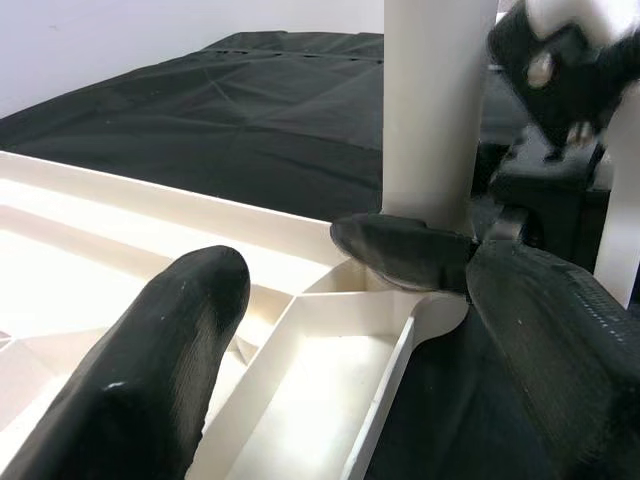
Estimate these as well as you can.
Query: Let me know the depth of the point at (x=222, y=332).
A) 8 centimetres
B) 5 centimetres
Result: A
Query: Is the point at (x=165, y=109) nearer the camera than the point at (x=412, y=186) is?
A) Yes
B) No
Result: B
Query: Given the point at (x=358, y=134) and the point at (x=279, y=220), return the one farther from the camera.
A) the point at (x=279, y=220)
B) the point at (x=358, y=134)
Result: B
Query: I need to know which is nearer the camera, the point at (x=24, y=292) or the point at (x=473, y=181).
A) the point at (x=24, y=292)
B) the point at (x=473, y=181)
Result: B
